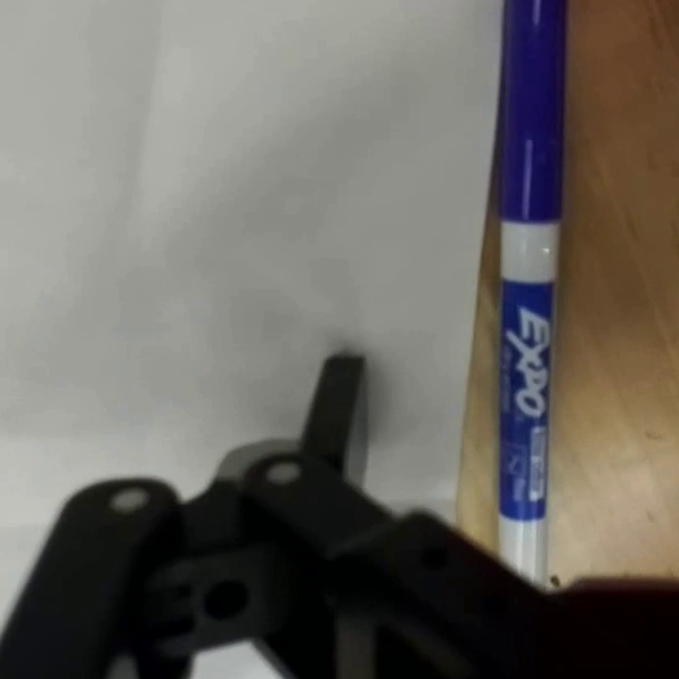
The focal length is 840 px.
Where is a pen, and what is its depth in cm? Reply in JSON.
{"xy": [533, 65], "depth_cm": 14.8}
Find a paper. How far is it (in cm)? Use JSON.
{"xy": [108, 103], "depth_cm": 13.7}
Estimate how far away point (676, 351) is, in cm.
18.2
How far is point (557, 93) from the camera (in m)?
0.150
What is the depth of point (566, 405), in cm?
17.7
